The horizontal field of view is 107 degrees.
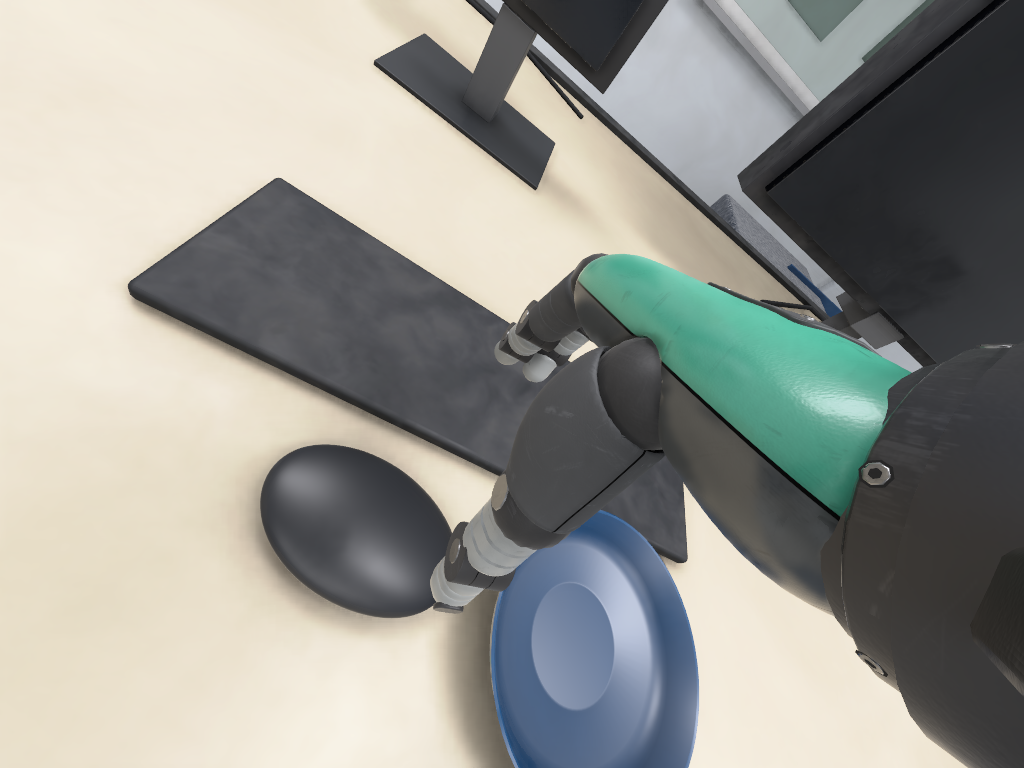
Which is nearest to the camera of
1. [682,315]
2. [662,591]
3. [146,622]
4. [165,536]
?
[682,315]

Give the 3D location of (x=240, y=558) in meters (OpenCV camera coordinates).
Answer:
(-0.183, 0.118, 0.256)

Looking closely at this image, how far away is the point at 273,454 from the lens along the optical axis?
293 mm

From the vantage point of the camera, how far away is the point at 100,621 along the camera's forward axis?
8.38 inches

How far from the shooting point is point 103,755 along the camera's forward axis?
19.4 centimetres

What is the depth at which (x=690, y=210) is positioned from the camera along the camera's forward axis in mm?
1155

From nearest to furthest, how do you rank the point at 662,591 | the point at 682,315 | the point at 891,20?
1. the point at 682,315
2. the point at 662,591
3. the point at 891,20

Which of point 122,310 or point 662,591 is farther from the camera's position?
point 662,591

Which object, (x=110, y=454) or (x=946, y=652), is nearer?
(x=946, y=652)

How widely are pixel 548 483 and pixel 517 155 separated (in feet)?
2.464

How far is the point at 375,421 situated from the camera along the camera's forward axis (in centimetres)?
34.7

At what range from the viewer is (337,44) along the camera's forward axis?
0.578 m

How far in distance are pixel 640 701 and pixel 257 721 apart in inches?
12.01

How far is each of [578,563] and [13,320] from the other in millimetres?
470

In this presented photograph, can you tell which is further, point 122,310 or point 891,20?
point 891,20

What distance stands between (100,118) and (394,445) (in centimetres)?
39.2

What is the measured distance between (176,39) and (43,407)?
44.5 centimetres

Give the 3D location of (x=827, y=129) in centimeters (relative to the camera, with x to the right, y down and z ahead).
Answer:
(47.2, -38.1, 56.8)

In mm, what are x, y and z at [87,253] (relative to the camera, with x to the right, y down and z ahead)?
(-322, -99, 288)

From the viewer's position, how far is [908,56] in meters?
0.495

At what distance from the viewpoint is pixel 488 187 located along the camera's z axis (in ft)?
2.039

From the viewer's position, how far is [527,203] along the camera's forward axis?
26.15 inches

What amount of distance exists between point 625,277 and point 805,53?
2.823 m
